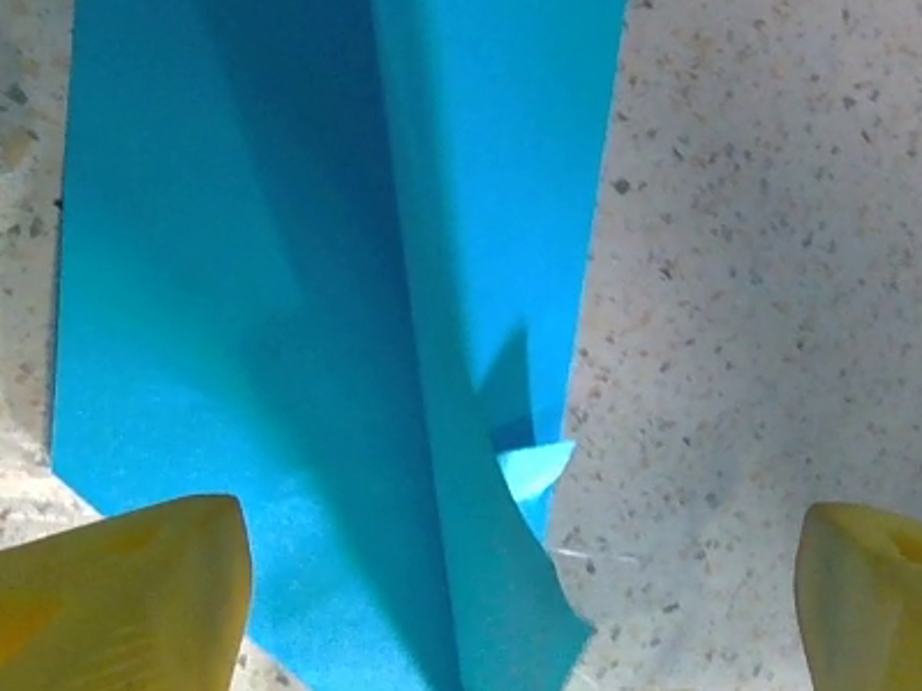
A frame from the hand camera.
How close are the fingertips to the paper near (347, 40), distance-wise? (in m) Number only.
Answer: 0.084
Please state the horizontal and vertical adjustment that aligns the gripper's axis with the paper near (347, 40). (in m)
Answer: left: 0.028; up: 0.033
